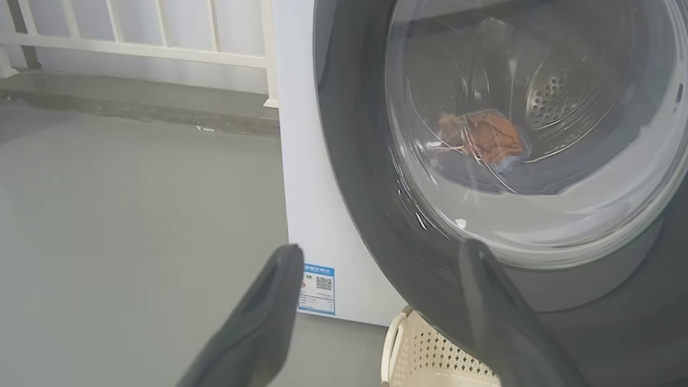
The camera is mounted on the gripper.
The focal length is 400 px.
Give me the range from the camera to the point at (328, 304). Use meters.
approx. 0.693 meters

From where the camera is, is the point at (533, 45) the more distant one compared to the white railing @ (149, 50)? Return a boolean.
false

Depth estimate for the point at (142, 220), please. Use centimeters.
approx. 100.4 centimeters

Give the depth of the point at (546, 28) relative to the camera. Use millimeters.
approx. 462 millimeters

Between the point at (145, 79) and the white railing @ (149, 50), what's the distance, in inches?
approx. 6.0 inches

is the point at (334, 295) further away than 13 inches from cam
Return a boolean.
true

